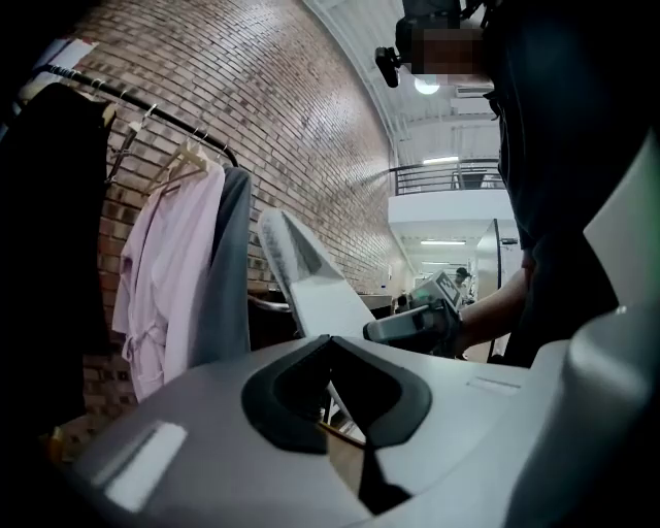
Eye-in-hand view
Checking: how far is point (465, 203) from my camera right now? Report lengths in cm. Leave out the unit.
224.4
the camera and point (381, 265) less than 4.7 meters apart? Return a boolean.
true
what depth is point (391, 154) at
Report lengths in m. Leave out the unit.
3.530
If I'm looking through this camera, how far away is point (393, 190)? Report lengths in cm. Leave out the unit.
328.2
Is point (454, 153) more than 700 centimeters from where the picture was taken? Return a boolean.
false
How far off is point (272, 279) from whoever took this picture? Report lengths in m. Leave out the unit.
0.860
